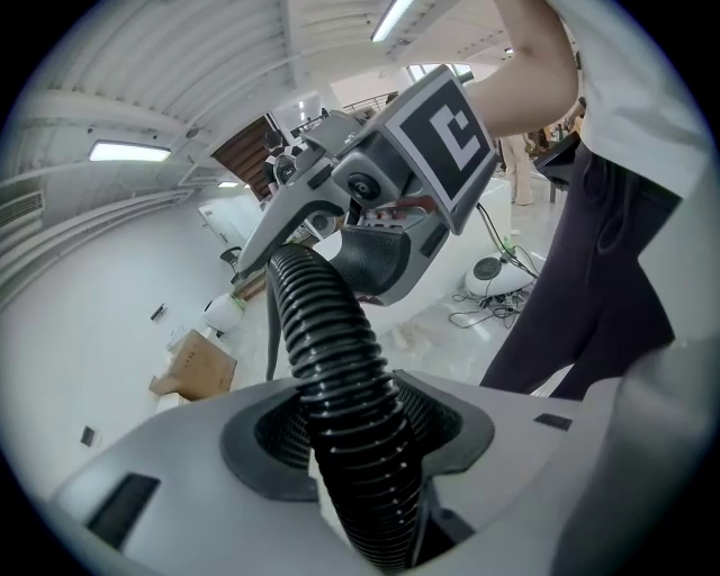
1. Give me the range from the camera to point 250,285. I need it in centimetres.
306 centimeters
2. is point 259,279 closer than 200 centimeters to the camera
No
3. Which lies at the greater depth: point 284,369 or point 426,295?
Point 284,369
